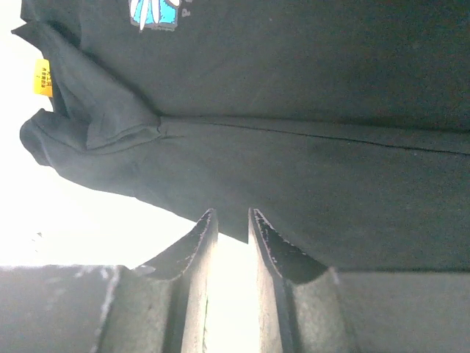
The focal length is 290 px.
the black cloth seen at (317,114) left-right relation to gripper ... Right.
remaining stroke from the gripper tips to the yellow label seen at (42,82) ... 23.7 centimetres.
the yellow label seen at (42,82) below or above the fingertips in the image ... Above.
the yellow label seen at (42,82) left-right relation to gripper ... Left.
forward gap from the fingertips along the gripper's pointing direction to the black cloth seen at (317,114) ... 6.6 centimetres.
